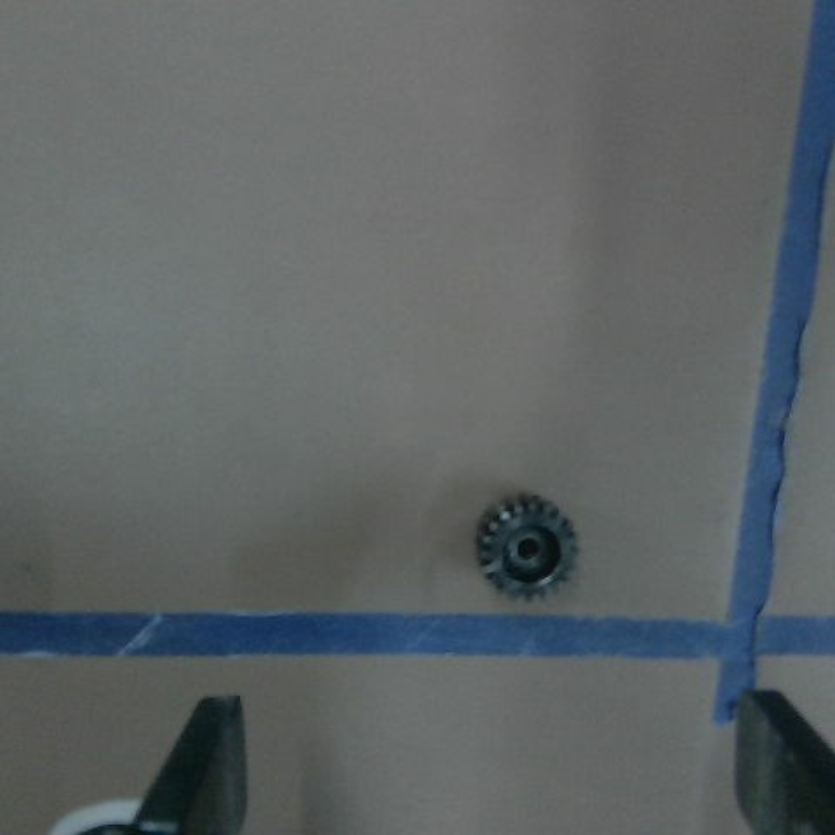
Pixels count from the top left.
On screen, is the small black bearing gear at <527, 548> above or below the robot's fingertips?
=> Above.
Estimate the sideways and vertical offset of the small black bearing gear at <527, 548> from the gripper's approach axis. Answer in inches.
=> 0.4 in to the right / 1.0 in up.
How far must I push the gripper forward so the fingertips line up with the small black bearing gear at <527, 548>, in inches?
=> 0.9 in.
